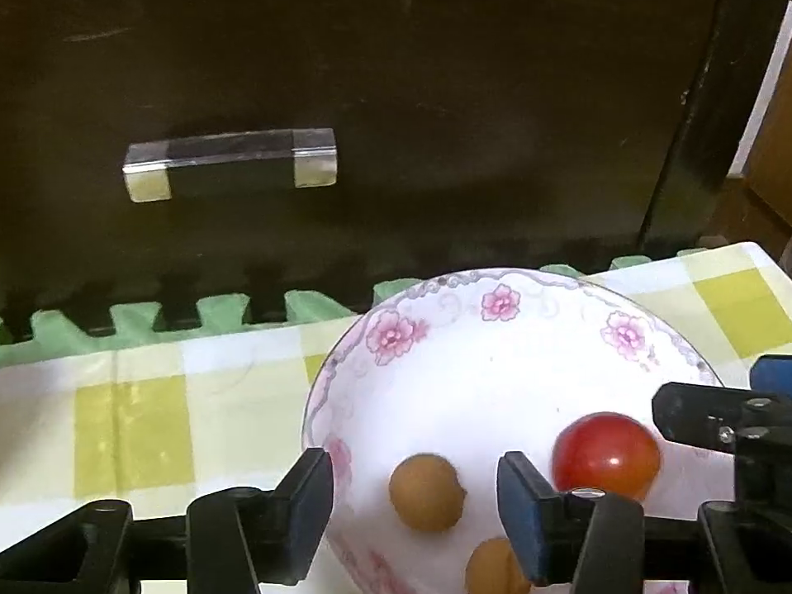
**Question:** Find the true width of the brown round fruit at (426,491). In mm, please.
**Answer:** roughly 26 millimeters

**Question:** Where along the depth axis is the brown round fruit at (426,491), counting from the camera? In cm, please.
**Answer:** roughly 21.6 centimeters

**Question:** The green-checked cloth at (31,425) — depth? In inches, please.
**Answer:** roughly 9.5 inches

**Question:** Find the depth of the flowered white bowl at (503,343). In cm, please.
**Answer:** roughly 28.9 centimeters

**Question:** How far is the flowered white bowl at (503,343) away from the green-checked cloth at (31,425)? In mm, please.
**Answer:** roughly 225 millimeters

